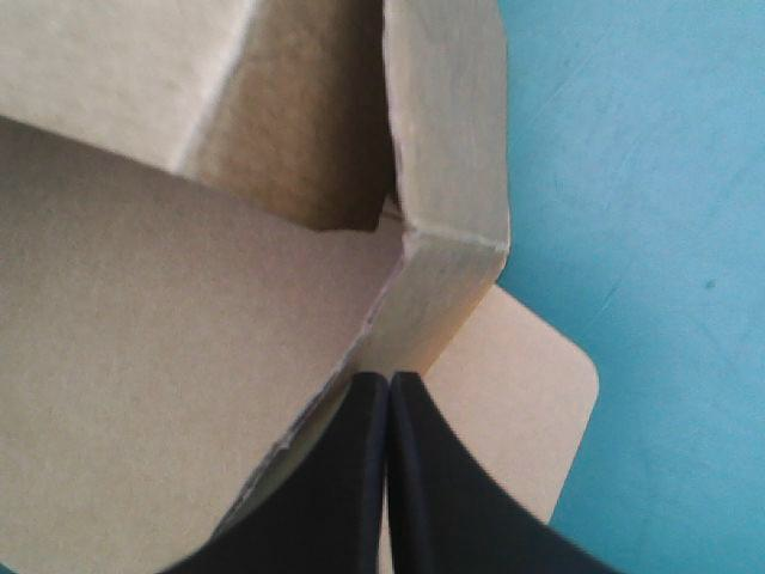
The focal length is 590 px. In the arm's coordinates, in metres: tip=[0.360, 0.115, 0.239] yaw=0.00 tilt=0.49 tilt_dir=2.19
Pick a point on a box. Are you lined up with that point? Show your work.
Box: at (144, 360)
Spot straight below the gripper: (483, 342)
Gap right in the picture ≈ -0.184 m
Gap up in the picture ≈ -0.019 m
Picture right, in the arm's axes = (cos(yaw), sin(yaw)) = (cos(0.00), sin(0.00)) = (1.000, 0.000)
Picture up, in the arm's axes = (-sin(yaw), cos(yaw)) = (0.000, 1.000)
Move = gap right × picture right + gap up × picture up = -0.184 × (1.000, 0.000) + (-0.019) × (0.000, 1.000) = (-0.184, -0.019) m
Target = tip + move = (0.360, 0.115) + (-0.184, -0.019) = (0.176, 0.096) m
Distance to move = √((-0.184)² + (-0.019)²) = 0.185 m
Lined up (within 0.02 m)? 0.185 ≥ 0.02, so no
